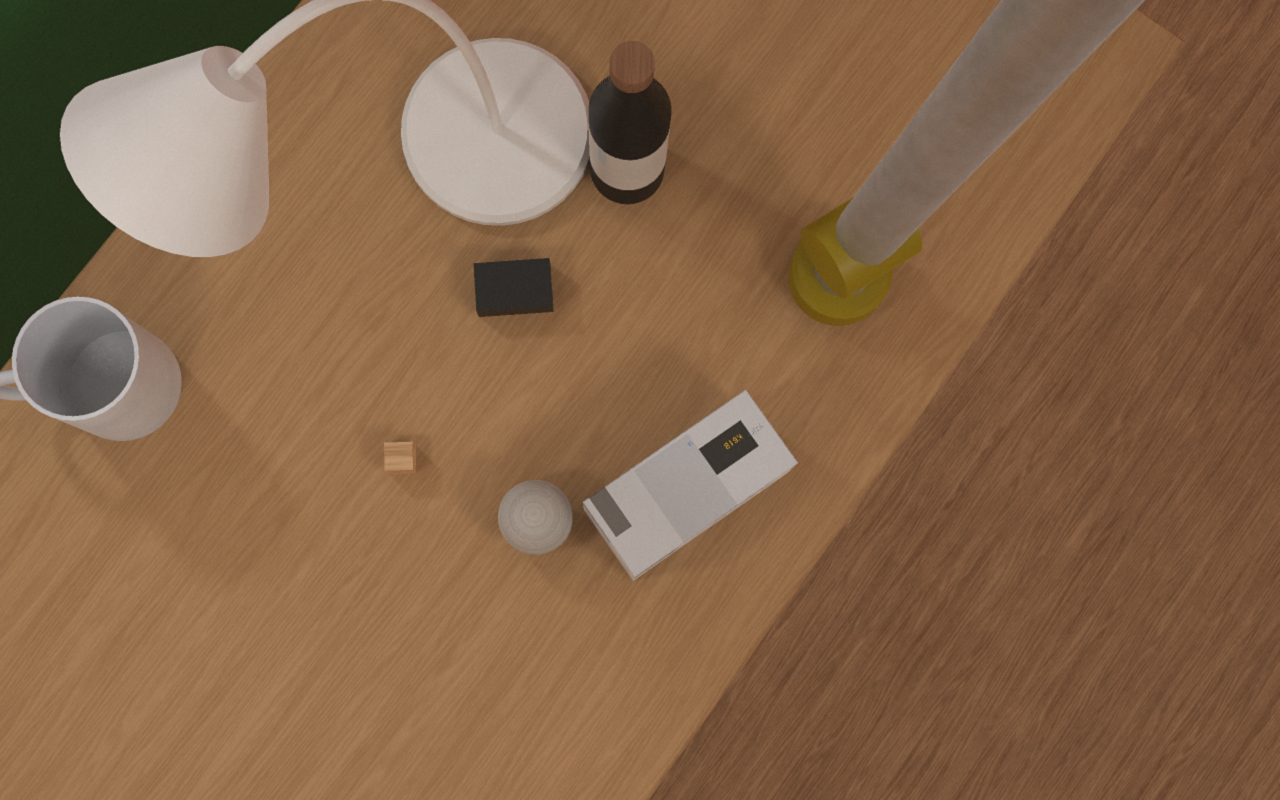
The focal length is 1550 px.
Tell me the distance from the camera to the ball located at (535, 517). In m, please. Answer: Roughly 1.15 meters.
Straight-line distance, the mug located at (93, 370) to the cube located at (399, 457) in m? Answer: Roughly 0.25 meters.
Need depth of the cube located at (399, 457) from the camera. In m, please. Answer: Roughly 1.19 meters.
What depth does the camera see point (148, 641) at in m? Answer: Roughly 1.18 meters.
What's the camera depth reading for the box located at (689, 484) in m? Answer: Roughly 1.14 meters.
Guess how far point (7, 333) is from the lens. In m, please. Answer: Roughly 1.82 meters.
